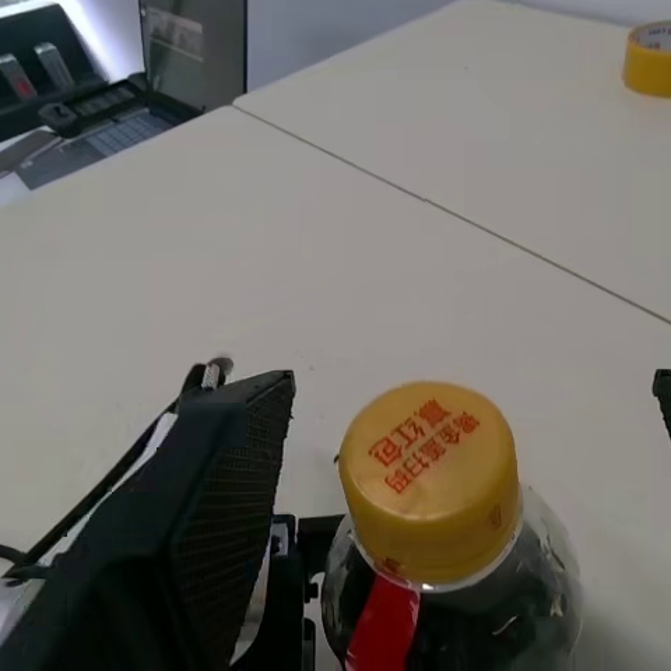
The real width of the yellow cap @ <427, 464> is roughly 3 centimeters.
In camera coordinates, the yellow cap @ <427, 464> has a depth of 9 centimeters.
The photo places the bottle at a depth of 9 centimeters.
